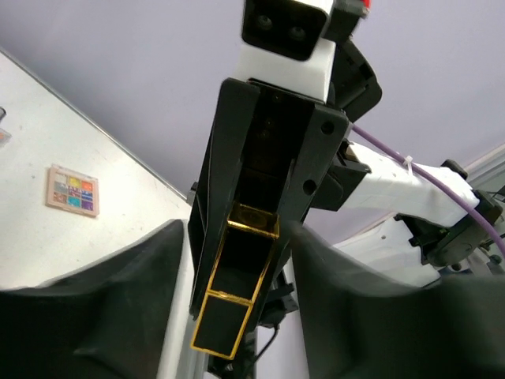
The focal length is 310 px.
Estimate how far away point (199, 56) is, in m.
0.586
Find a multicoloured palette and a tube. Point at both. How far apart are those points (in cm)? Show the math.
Multicoloured palette: pixel (73, 189), depth ≈ 46.1 cm
Tube: pixel (236, 275), depth ≈ 15.3 cm
Gap in the image plane ≈ 25.8 cm
Depth gap = 46.1 − 15.3 = 30.8 cm
Straight-line distance = √(gap in the image plane² + depth gap²) = √(25.8² + 30.8²) = 40.2 cm
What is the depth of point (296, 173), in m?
0.168
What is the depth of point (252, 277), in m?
0.154
